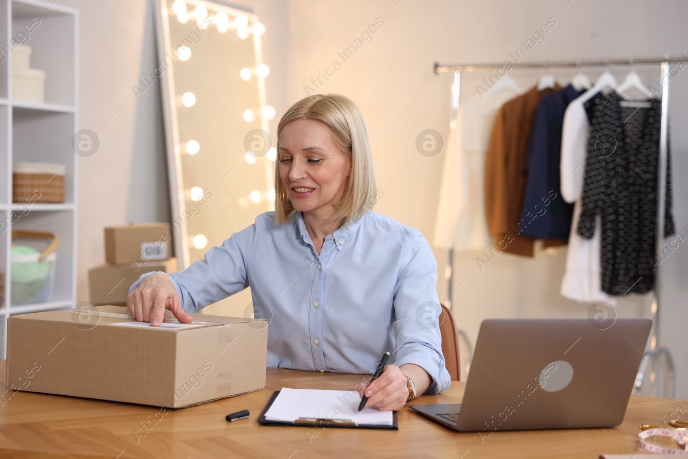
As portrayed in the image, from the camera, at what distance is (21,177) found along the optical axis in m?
2.32

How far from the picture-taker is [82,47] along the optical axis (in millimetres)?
2797

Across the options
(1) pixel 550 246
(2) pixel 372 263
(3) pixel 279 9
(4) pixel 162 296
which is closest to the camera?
(4) pixel 162 296

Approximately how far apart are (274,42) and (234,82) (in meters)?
0.76

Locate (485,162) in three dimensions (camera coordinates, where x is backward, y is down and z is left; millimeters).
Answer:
(-3150, -344, -729)

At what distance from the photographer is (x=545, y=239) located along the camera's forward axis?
9.73 ft

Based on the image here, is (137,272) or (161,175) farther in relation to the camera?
(161,175)

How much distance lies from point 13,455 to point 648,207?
2663 millimetres

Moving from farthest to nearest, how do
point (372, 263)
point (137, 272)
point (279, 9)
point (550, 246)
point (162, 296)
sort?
point (279, 9) → point (550, 246) → point (137, 272) → point (372, 263) → point (162, 296)

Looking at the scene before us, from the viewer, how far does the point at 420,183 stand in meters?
3.71

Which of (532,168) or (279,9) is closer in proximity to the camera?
(532,168)

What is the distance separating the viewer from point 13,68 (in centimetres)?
230

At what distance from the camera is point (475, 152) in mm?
3152

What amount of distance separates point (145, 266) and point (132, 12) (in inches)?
53.1

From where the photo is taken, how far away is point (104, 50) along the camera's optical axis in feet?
9.51

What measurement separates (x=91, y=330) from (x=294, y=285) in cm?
52

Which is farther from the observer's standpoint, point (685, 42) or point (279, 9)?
point (279, 9)

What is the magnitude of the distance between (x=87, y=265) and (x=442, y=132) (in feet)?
6.78

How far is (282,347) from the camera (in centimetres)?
147

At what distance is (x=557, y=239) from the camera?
297 centimetres

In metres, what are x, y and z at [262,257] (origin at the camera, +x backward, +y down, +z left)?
(-1.54, 0.07, 0.21)

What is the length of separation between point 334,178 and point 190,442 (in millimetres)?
734

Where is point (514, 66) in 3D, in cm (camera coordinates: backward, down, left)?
(-326, -87, -91)
